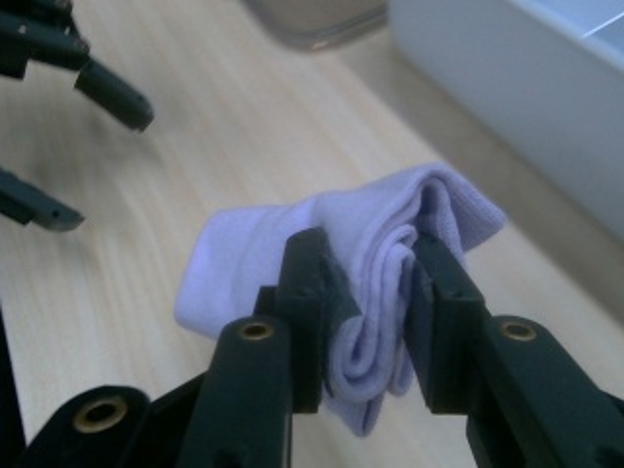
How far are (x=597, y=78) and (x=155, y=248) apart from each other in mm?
202

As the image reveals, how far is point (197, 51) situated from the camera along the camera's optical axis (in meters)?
0.29

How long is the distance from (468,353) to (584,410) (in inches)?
0.86

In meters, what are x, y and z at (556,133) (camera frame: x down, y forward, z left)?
(-0.043, 0.180, -0.106)

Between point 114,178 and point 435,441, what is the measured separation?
0.21 meters

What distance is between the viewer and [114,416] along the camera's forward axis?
2.18 inches

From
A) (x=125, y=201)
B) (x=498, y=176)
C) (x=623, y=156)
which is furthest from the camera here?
(x=125, y=201)

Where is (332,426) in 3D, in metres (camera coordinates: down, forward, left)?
(0.076, 0.166, -0.008)

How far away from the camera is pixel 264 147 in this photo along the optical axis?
240 mm

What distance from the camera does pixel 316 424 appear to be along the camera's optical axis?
16.7 centimetres

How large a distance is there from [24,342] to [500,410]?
8.43 inches

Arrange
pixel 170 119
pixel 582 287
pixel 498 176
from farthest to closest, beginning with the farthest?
pixel 170 119 > pixel 498 176 > pixel 582 287

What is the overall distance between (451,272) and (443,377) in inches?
0.73

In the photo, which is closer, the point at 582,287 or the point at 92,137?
the point at 582,287

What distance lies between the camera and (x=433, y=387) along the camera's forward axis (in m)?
0.07

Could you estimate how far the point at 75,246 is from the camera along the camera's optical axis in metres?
0.22

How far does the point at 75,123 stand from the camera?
266 millimetres

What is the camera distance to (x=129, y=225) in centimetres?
22.5

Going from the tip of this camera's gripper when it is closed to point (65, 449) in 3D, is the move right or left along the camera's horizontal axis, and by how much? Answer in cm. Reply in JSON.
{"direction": "left", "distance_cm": 4.0}

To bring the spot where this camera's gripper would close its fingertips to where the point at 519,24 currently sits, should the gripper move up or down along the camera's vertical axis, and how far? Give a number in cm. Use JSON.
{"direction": "up", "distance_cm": 8.9}

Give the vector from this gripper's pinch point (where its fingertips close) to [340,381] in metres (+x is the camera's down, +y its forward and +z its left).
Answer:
(0.021, -0.032, 0.006)

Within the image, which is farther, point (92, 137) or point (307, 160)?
point (92, 137)

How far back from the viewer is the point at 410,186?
0.287 feet

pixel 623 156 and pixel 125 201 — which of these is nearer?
pixel 623 156

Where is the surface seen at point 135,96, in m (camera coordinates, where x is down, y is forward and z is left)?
(-0.073, 0.226, 0.094)

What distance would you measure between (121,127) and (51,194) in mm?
56

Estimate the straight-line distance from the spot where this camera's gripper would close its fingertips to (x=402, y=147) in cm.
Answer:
13.4
